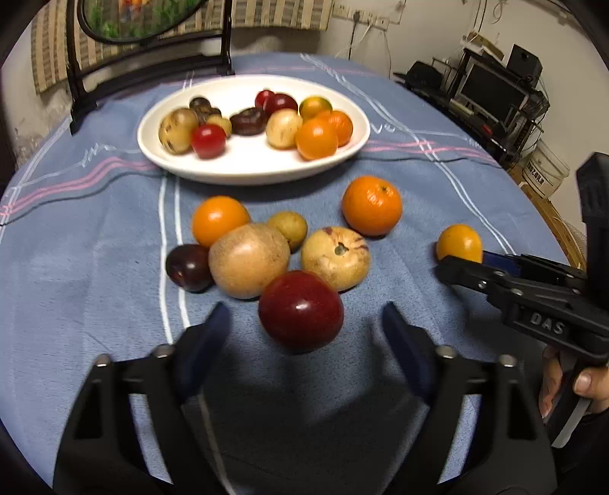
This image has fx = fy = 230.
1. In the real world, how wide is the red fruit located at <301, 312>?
It measures about 0.039 metres.
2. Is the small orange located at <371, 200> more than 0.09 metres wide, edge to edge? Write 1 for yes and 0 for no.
0
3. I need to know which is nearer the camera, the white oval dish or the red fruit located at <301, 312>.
The closer one is the red fruit.
